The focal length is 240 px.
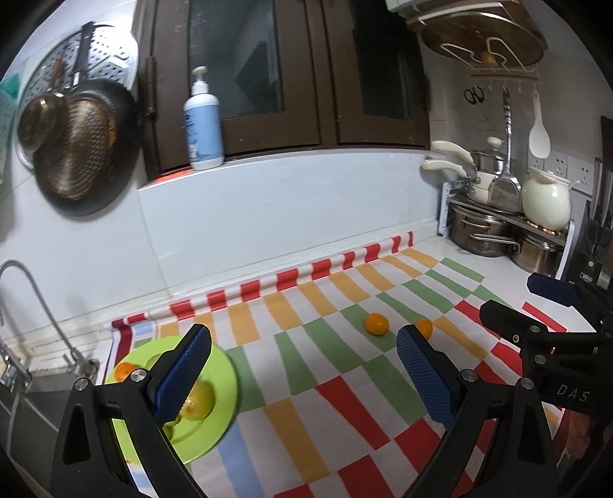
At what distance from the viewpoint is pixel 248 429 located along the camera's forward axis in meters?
0.21

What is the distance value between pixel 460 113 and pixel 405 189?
36.9 centimetres

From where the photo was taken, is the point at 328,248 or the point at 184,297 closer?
the point at 184,297

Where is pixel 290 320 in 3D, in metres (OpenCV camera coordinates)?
(-0.022, 0.099, 0.380)

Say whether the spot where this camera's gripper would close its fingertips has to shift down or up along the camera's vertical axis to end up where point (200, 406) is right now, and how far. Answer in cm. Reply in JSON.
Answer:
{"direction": "down", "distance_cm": 12.4}

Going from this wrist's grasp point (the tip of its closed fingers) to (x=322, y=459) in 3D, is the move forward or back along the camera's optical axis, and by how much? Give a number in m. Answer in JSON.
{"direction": "forward", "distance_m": 0.043}

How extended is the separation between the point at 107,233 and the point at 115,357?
22.1 centimetres

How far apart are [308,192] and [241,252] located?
0.17 metres

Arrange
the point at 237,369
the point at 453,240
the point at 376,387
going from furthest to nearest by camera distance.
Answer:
1. the point at 453,240
2. the point at 237,369
3. the point at 376,387

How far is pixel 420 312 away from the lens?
360 millimetres

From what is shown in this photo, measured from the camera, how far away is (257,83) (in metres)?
0.37

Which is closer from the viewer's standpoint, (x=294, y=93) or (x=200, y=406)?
(x=200, y=406)

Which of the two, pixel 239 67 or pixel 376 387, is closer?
pixel 376 387

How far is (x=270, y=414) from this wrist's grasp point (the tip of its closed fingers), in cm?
17.8

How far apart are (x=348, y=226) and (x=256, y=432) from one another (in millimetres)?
425

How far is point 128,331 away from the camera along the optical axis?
0.35 m

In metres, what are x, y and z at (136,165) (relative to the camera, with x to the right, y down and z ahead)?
(-0.276, -0.158, 0.294)

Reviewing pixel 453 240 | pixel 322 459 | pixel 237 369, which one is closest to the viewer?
pixel 322 459

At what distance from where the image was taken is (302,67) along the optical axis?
37.8 cm

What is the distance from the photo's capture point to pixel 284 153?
0.44 meters

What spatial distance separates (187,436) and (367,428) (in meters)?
0.20

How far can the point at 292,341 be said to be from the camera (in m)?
0.34

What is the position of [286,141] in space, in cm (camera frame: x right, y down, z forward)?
(-3.5, -24.6, 44.1)

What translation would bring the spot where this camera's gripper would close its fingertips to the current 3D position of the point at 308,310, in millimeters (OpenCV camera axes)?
(8, 52, 269)

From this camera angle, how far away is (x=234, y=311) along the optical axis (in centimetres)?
41.0

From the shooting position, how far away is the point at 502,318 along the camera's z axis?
99 millimetres

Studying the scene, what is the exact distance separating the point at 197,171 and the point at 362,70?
467 millimetres
